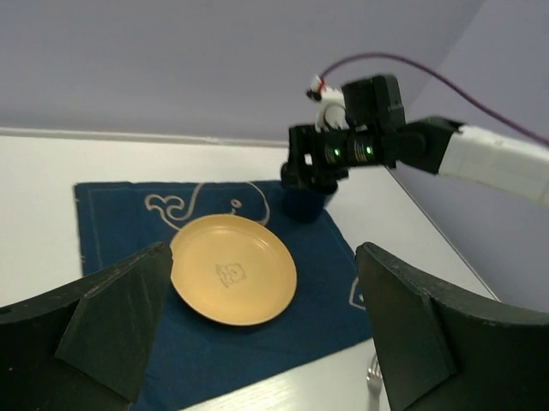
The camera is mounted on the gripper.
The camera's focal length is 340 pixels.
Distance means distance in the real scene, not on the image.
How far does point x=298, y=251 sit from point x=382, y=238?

approx. 22.2 centimeters

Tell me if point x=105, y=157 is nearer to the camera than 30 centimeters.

no

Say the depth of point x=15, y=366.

approx. 6.3 centimeters

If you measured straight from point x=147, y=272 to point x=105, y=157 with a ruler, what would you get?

approx. 55.2 centimeters

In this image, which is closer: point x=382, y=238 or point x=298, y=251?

point x=298, y=251

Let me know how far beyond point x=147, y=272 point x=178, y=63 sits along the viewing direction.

approx. 48.7 centimeters

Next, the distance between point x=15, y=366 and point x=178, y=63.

approx. 63.7 centimeters

